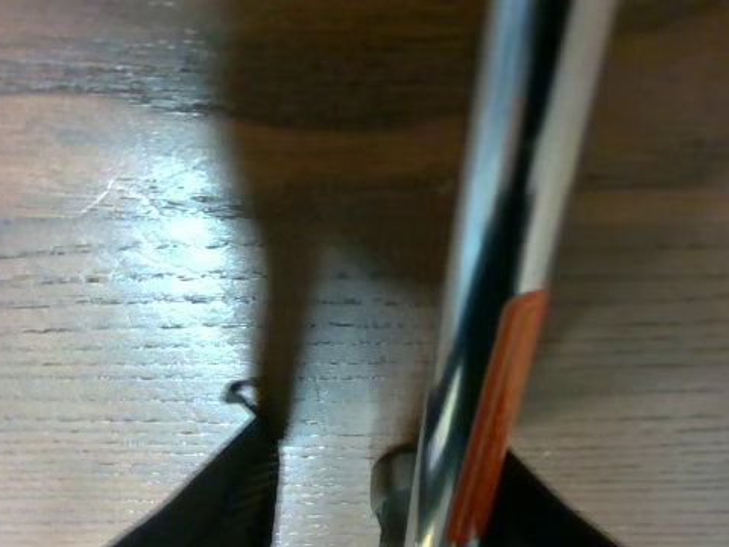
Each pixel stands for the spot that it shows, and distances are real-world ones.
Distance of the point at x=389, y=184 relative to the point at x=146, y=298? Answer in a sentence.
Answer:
The distance separating the point at x=146, y=298 and the point at x=389, y=184 is roughly 4.2 centimeters.
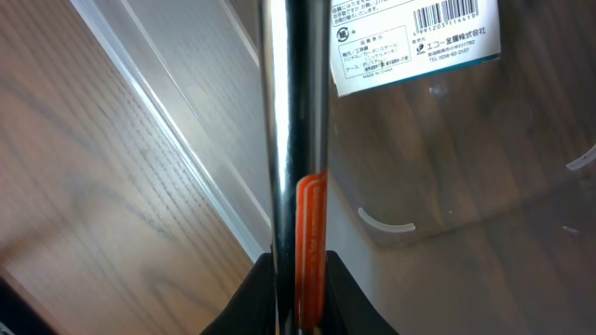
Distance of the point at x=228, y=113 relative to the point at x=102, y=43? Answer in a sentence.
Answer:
The distance separating the point at x=102, y=43 and the point at x=228, y=113 is roughly 9.3 centimeters.
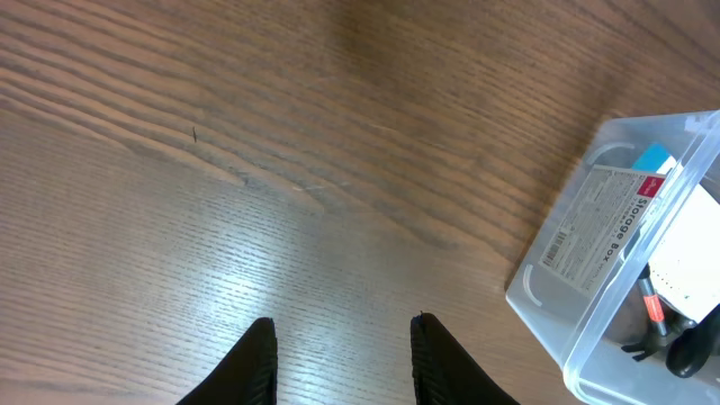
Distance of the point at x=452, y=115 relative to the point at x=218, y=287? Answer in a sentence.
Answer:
The distance separating the point at x=218, y=287 and the point at x=452, y=115 is roughly 21.3 centimeters.
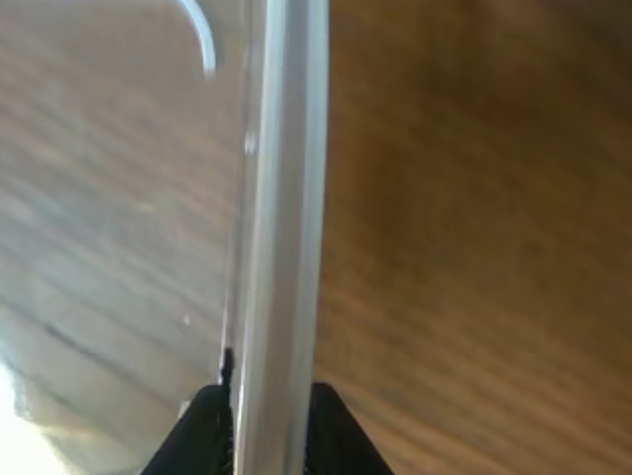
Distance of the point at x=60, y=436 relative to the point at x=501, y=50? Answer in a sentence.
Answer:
The distance separating the point at x=501, y=50 and the point at x=60, y=436 is roughly 16.3 centimeters.
